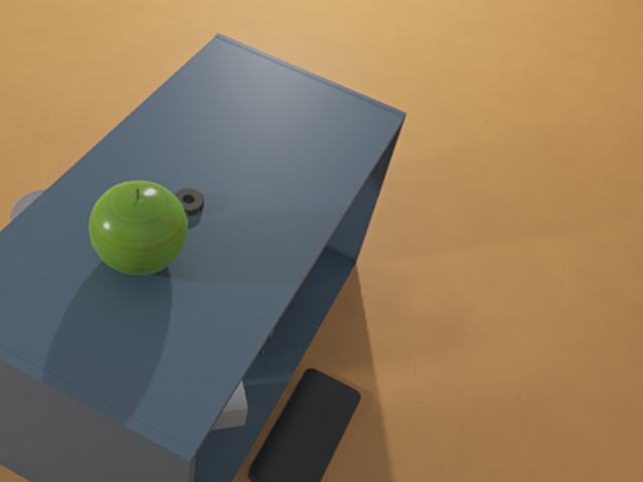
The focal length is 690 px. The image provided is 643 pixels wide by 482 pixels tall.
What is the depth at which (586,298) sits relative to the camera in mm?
963

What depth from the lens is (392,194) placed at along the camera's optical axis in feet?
3.38

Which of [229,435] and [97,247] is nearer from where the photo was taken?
[97,247]

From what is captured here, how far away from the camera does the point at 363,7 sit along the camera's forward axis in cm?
134.8

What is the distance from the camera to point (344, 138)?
69.3 centimetres

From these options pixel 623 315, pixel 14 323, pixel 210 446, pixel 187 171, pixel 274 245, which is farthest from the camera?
pixel 623 315

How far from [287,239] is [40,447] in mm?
275

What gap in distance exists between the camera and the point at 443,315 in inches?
35.53

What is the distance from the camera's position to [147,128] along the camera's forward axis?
2.148ft

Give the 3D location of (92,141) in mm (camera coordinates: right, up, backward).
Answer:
(-331, 145, -998)

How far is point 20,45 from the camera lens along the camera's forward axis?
110.5cm

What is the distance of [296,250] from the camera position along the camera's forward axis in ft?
1.94

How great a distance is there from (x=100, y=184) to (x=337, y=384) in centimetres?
36.3

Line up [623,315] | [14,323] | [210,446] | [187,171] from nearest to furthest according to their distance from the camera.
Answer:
[14,323] → [187,171] → [210,446] → [623,315]

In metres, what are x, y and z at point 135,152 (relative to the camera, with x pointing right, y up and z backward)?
(-0.171, 0.082, -0.632)

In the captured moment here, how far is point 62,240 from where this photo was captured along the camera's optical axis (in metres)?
0.56

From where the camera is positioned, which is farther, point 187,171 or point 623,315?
point 623,315

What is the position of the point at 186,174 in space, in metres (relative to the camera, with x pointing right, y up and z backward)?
(-0.123, 0.061, -0.625)

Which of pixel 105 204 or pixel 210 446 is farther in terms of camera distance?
pixel 210 446

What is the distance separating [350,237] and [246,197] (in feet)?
0.97

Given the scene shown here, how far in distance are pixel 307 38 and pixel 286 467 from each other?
2.623 ft

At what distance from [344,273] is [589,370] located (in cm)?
33.8

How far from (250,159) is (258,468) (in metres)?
0.33
